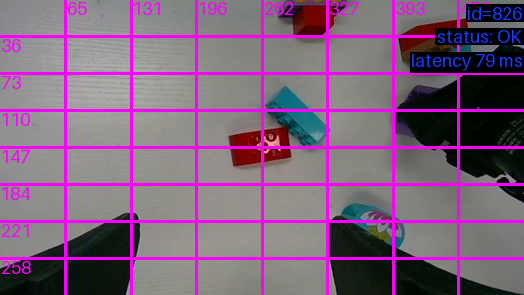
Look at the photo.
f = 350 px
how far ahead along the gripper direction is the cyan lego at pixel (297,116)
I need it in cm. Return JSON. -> {"estimate_cm": 18.2}
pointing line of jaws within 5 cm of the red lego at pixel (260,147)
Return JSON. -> {"estimate": false}
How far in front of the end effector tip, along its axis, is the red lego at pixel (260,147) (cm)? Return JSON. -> {"estimate_cm": 16.4}
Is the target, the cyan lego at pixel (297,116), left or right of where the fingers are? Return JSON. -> {"estimate": "right"}
